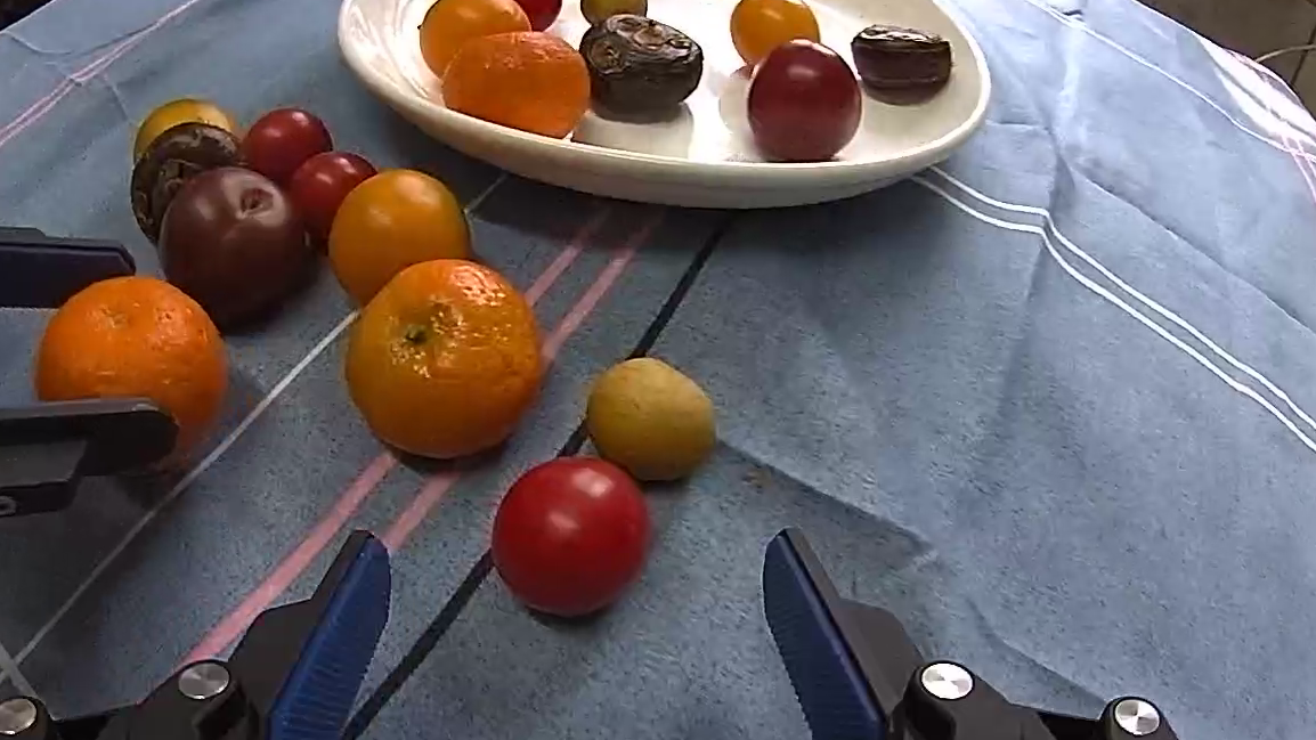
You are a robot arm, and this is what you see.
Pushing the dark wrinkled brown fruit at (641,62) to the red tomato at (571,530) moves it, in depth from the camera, closer
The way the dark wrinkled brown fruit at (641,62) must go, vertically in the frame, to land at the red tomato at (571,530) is down.
